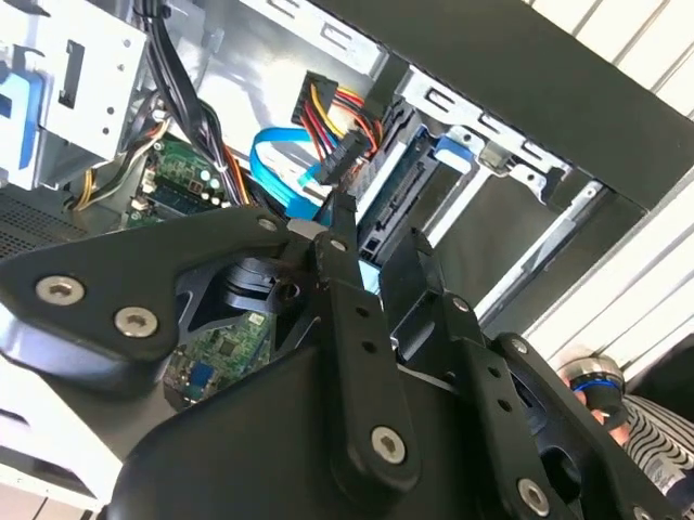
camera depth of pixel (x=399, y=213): 215 mm
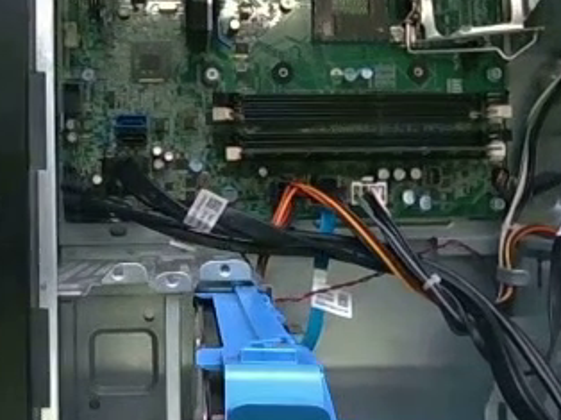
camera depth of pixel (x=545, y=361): 325 mm
